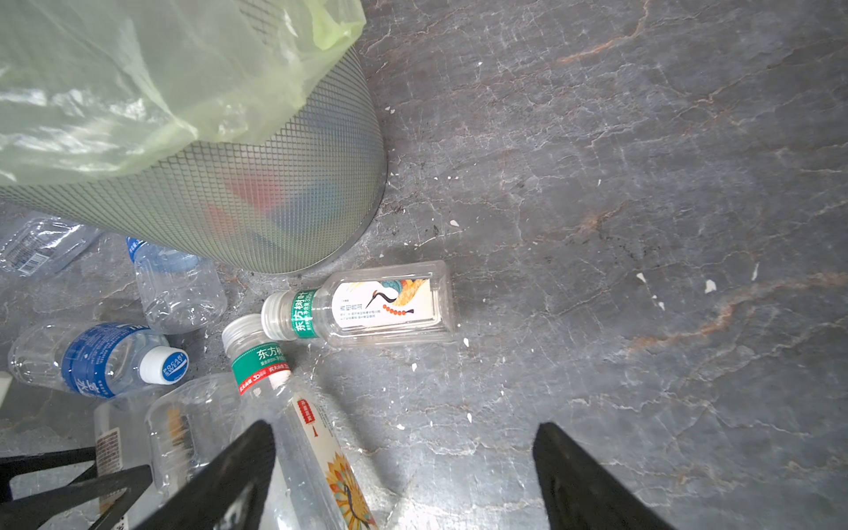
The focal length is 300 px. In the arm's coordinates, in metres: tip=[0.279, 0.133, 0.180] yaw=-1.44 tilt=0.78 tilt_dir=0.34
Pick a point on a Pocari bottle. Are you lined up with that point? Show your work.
Pocari bottle: at (104, 359)
Going straight down, the gripper lands at: (442, 388)
Offset right in the picture: about -0.288 m
Offset up in the picture: about 0.025 m
Picture right, in the arm's axes = (cos(yaw), sin(yaw)) = (cos(-1.44), sin(-1.44)) = (0.130, -0.991)
Picture up, in the arm's axes = (-sin(yaw), cos(yaw)) = (0.991, 0.130)
Move = offset right * picture right + offset up * picture up = -0.288 * (0.130, -0.991) + 0.025 * (0.991, 0.130) = (-0.013, 0.289) m
Goal = tip + move = (0.279, 0.133) + (-0.013, 0.289) = (0.266, 0.422) m
Length of the move = sqrt((-0.013)^2 + 0.289^2) = 0.289 m
Lined up (within 0.02 m)? 0.289 >= 0.02, so no
